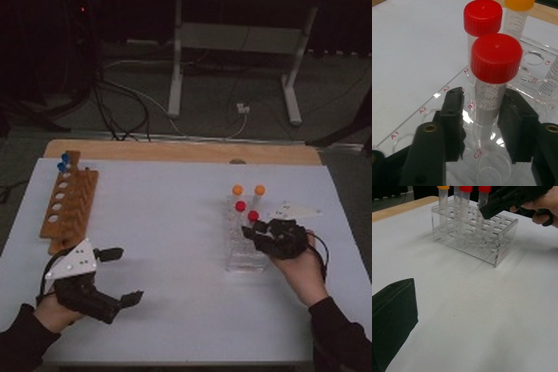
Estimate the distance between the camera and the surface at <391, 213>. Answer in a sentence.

The camera sees the surface at <391, 213> at a depth of 51.8cm.

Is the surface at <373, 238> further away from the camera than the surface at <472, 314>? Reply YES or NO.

YES.

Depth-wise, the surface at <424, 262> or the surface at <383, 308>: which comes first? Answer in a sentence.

For the surface at <424, 262> versus the surface at <383, 308>, closer to the camera is the surface at <383, 308>.

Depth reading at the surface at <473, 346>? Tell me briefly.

Measured from the camera, the surface at <473, 346> is 20.1cm away.

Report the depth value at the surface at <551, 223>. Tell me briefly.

Measured from the camera, the surface at <551, 223> is 32.6cm away.

